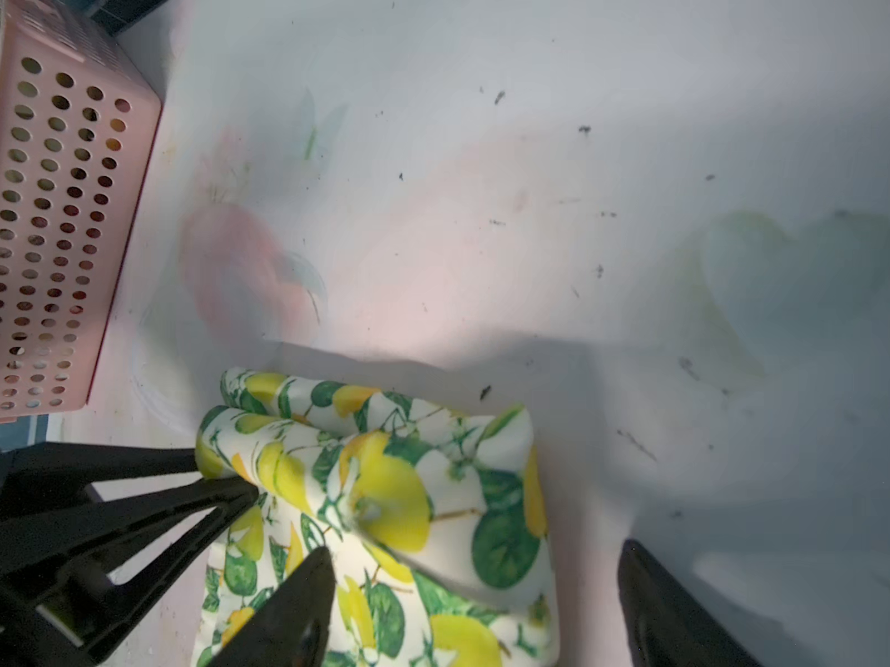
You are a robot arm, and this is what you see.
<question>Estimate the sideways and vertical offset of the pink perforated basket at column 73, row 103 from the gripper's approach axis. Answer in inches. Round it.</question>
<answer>11 to the left / 4 up</answer>
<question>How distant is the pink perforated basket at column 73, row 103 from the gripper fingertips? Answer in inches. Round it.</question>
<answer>15</answer>
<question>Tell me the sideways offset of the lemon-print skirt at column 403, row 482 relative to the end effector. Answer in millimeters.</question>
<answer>15 to the left</answer>
